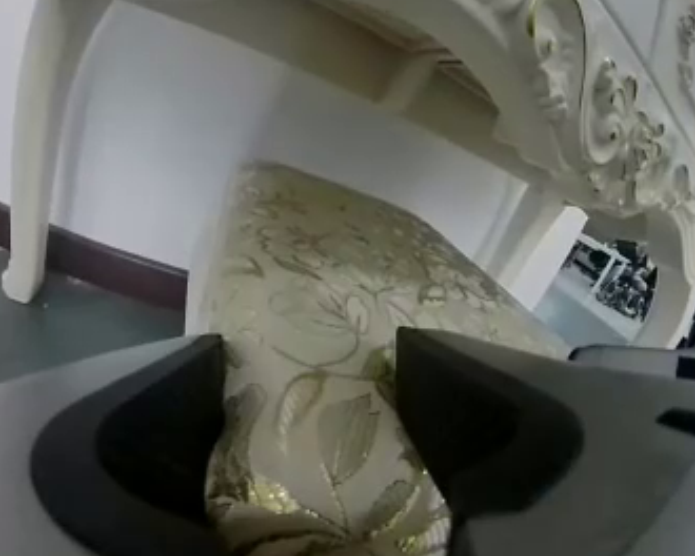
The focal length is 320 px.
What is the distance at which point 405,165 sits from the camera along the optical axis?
1.896ft

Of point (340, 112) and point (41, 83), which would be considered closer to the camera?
point (41, 83)

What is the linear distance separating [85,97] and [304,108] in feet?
1.302

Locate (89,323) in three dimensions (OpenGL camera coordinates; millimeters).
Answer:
(-514, -126, -553)

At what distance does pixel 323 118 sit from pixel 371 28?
18.7cm

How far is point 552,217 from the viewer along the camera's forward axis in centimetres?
63.6

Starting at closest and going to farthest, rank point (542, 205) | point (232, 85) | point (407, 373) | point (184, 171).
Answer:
point (407, 373), point (232, 85), point (184, 171), point (542, 205)

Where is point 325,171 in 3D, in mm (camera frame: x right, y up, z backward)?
(-39, 194, -563)

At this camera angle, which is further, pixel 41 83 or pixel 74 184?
pixel 74 184

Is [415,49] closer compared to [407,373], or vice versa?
[407,373]

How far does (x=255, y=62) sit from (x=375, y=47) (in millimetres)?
189

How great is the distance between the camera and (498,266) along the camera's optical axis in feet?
2.370

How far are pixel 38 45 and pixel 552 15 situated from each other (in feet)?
1.714

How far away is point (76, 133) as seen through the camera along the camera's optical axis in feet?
1.371

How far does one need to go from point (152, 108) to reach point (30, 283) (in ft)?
1.487

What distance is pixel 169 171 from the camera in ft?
1.677

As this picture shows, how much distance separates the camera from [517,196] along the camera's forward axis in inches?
26.55

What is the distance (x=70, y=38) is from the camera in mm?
237

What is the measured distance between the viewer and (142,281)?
62.6 centimetres

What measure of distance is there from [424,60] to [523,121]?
0.914 feet

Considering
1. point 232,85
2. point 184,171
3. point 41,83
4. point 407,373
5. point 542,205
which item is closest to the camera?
point 407,373

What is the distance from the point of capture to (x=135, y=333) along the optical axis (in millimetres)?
603

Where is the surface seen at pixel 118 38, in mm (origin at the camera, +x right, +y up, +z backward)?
(-360, 353, -325)
